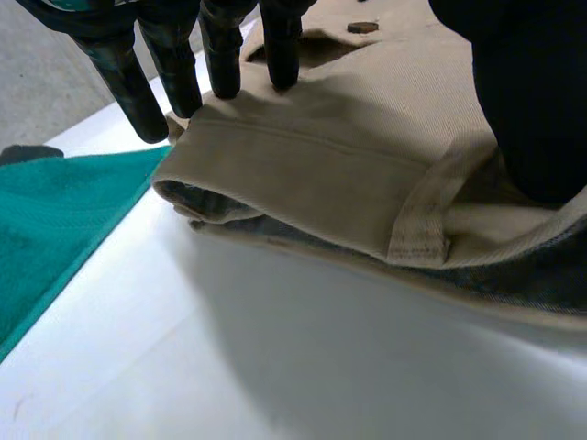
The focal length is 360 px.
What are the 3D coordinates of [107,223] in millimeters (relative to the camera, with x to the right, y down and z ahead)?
(-117, 0, 225)

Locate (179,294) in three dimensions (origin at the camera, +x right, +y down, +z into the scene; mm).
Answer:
(-53, 33, 164)

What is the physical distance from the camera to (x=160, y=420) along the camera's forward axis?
12.4cm

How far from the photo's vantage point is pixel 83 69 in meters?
0.540

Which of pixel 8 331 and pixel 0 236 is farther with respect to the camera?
pixel 0 236

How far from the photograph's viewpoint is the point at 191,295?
162 mm

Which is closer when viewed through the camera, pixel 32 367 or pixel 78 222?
pixel 32 367

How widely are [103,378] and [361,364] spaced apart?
10.3 centimetres

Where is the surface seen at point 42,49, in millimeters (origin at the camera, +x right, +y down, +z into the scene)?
(-357, -246, 506)

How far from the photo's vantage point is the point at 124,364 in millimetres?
145

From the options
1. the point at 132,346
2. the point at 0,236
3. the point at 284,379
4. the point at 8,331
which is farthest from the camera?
the point at 0,236

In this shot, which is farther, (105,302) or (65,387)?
(105,302)

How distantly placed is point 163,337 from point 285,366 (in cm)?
5.6

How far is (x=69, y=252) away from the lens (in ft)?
0.709

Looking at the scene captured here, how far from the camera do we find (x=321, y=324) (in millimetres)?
137

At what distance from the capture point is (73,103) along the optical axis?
1.798 ft

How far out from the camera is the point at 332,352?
5.04 inches

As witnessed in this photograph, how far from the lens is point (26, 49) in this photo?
1.627 ft

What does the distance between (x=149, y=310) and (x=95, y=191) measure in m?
0.141

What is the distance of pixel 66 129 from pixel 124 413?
0.560m

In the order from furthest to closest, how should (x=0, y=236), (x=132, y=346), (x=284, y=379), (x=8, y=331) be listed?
(x=0, y=236)
(x=8, y=331)
(x=132, y=346)
(x=284, y=379)

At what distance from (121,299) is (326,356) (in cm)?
10.5

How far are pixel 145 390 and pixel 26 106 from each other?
0.558 m
